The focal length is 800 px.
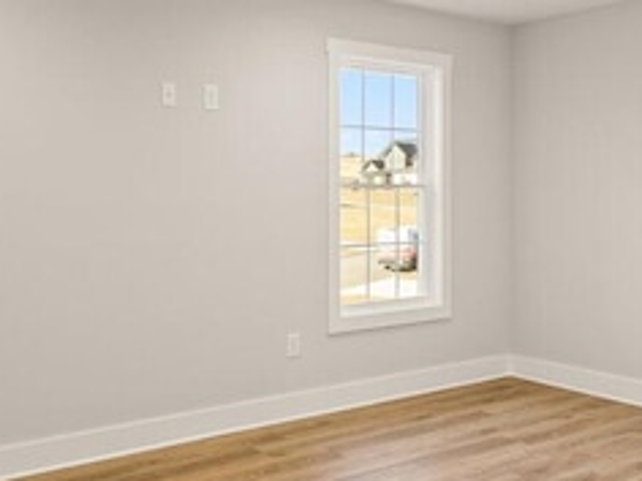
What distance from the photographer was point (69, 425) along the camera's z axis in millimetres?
3650

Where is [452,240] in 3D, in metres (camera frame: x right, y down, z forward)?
(0.83, -0.02, 5.47)

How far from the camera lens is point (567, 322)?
5.55 meters

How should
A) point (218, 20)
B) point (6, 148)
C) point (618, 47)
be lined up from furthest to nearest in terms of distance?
point (618, 47) → point (218, 20) → point (6, 148)

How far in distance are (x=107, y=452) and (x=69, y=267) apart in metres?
0.91

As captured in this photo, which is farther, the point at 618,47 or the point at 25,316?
the point at 618,47

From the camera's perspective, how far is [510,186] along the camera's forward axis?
19.2 ft

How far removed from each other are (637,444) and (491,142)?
2198 millimetres

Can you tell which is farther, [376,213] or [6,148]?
[376,213]

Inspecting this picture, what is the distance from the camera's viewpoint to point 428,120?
5446mm

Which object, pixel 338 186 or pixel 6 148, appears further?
pixel 338 186

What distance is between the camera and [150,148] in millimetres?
3885

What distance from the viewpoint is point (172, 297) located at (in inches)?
157

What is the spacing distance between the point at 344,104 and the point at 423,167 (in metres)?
0.80

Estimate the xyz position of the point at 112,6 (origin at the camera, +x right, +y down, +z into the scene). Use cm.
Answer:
(-102, -114, 371)

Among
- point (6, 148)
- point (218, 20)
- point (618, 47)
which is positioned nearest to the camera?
point (6, 148)

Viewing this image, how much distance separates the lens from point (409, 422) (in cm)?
459

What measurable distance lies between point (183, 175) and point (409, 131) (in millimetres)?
1919

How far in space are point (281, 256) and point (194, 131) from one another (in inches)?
34.9

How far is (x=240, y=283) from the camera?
14.1ft

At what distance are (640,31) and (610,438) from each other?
2.42 meters

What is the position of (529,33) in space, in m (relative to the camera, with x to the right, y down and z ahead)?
(1.40, -1.44, 5.72)

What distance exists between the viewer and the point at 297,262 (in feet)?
15.0
